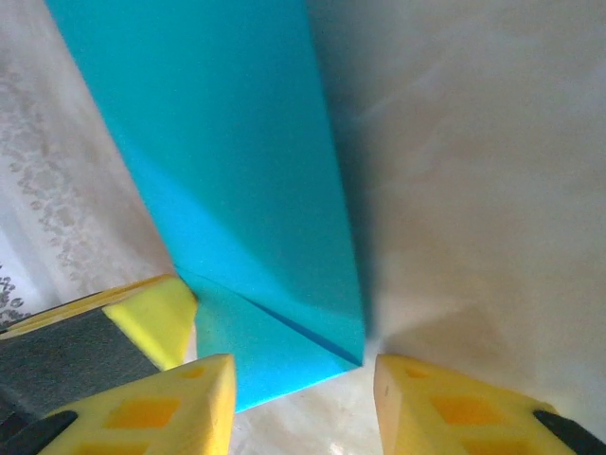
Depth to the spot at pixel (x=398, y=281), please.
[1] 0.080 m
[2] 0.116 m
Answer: 1
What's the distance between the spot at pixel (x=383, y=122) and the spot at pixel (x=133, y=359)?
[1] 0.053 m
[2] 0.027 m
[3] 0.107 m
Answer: 3
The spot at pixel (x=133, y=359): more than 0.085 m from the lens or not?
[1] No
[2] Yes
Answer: 2
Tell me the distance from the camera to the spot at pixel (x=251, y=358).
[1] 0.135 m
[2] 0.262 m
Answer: 1
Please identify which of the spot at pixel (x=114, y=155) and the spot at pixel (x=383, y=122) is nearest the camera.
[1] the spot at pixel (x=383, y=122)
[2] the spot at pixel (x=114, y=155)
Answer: 1
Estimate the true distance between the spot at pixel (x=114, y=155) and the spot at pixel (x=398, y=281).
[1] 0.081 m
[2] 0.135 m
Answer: 2
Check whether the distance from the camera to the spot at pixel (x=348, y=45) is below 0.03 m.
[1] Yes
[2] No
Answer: 2
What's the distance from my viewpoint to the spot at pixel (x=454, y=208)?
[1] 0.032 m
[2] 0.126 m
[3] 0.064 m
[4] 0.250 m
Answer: 3
